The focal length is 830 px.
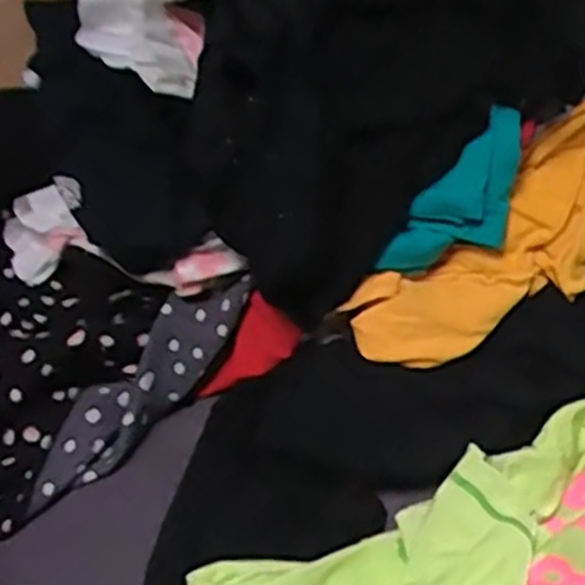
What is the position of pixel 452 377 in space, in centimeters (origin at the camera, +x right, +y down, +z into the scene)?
(13.3, 7.0, 68.7)

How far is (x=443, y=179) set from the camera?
660mm

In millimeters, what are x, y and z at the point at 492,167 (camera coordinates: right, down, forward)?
(162, -101, 659)

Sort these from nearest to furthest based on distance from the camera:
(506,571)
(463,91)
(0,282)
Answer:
(506,571) < (463,91) < (0,282)

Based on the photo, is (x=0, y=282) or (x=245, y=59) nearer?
(x=245, y=59)

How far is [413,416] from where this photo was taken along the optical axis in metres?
0.683

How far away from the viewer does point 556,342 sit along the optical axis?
2.266 feet

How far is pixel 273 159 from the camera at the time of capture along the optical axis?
0.646 m

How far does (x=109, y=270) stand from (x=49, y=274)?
2.71 inches

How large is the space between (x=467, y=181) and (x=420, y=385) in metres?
0.173

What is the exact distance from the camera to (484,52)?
62.8cm

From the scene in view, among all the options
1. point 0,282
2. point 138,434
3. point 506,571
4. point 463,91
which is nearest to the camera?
point 506,571

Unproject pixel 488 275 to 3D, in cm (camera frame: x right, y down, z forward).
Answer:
(16.4, -1.4, 68.9)

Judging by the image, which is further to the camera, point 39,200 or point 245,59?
point 39,200

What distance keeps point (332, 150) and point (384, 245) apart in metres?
0.090

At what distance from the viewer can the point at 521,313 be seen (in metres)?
0.690

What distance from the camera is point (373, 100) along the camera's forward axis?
0.642 meters

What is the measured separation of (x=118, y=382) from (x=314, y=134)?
0.272 meters

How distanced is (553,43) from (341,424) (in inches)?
13.93

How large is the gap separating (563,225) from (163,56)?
363 millimetres

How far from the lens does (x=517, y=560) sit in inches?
22.98

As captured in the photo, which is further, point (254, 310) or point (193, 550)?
point (254, 310)

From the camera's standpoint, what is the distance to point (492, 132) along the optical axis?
0.653m
